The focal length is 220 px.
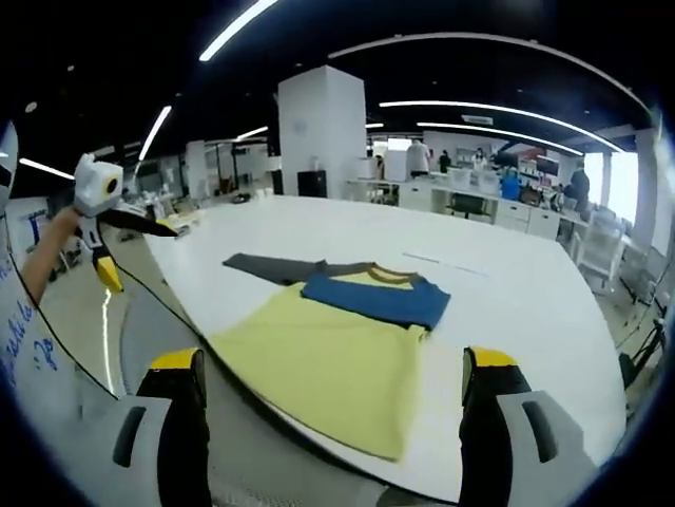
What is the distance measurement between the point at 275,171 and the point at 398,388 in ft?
13.430

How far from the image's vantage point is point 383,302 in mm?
455

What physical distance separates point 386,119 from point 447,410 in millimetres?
6961

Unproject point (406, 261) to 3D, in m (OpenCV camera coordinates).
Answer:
(0.216, 0.022, 0.634)

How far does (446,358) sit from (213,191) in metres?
6.994

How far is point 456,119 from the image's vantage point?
4844 mm

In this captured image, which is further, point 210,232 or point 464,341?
point 210,232

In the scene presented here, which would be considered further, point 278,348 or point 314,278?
point 314,278

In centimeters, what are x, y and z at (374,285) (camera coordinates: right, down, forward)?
(9.8, 7.5, 51.6)

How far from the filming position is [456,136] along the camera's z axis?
5360 mm

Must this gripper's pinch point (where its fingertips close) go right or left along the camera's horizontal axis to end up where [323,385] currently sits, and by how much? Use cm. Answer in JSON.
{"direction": "left", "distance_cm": 2.6}

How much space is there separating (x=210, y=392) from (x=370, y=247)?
0.620 m

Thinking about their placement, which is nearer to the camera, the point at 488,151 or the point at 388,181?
the point at 388,181

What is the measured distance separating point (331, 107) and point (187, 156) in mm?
4815

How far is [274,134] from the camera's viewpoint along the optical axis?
3654mm

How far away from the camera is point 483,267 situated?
22.32 inches

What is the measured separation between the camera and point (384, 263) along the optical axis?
2.066 feet

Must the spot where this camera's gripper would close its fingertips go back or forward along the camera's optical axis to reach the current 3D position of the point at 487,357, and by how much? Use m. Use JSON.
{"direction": "back", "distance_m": 0.054}

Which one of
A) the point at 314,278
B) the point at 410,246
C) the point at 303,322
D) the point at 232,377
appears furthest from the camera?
the point at 410,246

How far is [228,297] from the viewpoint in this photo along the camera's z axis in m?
0.495

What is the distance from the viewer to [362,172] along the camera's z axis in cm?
278.9

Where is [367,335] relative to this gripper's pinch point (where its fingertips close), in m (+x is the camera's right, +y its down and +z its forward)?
(0.050, 0.089, 0.246)

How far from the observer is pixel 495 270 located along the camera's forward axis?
21.35 inches

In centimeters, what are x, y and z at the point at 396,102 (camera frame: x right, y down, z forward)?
(150.2, -360.0, 430.4)

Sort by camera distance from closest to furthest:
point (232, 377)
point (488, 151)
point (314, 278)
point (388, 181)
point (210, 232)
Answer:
1. point (232, 377)
2. point (314, 278)
3. point (210, 232)
4. point (388, 181)
5. point (488, 151)

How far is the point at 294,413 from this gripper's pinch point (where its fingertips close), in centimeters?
20.0

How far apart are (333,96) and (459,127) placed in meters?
4.679
